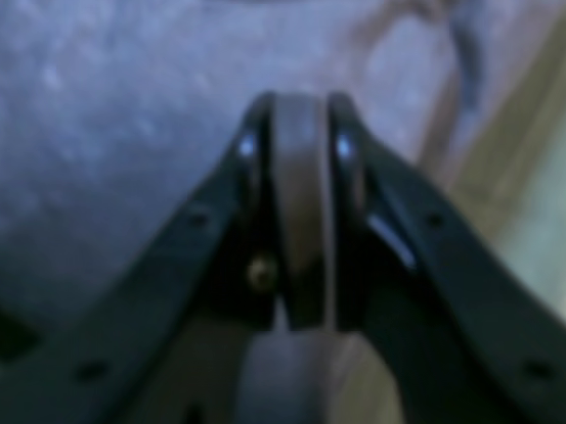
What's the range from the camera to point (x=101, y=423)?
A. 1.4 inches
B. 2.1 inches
B. 2.1 inches
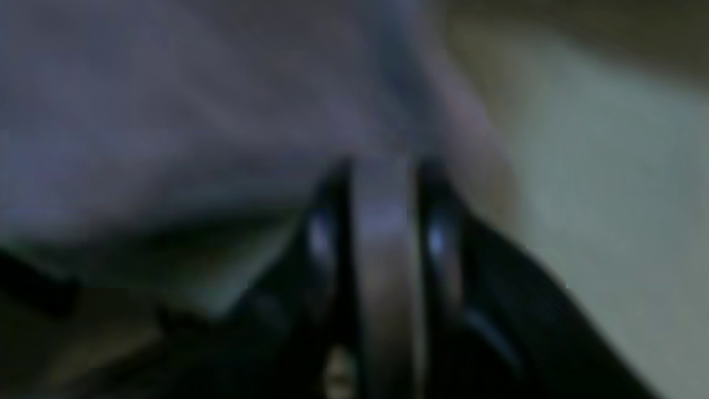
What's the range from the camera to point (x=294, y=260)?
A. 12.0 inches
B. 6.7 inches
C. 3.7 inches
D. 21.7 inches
C. 3.7 inches
